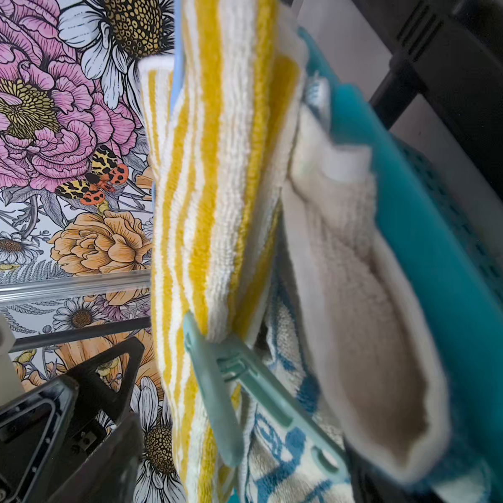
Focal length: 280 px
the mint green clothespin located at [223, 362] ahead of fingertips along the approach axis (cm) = 1.8
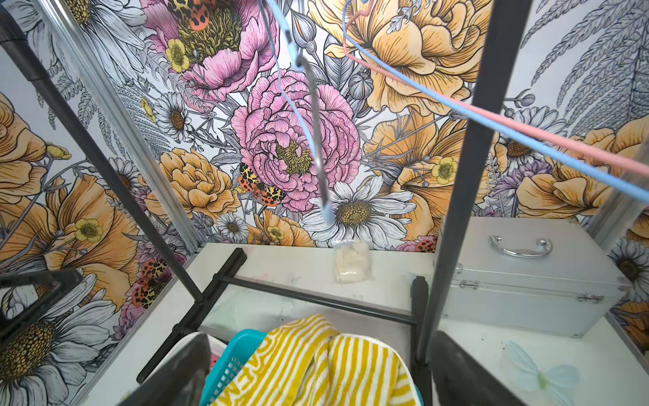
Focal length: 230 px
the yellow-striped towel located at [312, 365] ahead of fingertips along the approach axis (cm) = 16.7
